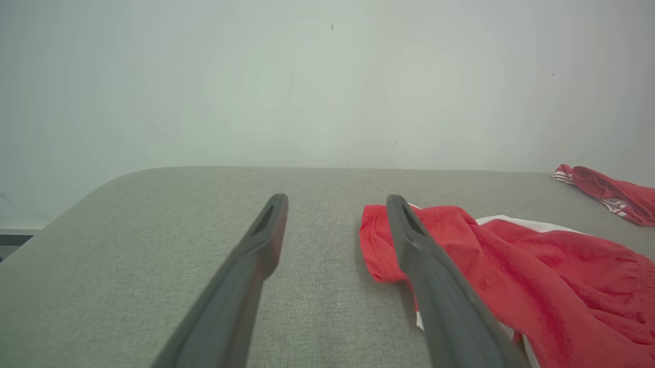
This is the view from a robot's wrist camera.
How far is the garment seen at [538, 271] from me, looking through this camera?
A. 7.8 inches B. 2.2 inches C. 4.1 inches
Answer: A
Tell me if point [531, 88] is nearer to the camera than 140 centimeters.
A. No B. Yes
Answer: B
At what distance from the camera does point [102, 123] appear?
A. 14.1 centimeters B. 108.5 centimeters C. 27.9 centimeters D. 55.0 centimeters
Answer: D
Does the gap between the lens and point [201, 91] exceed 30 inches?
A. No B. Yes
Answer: A
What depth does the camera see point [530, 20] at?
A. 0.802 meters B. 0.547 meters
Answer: B
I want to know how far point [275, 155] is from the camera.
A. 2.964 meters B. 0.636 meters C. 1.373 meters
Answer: B
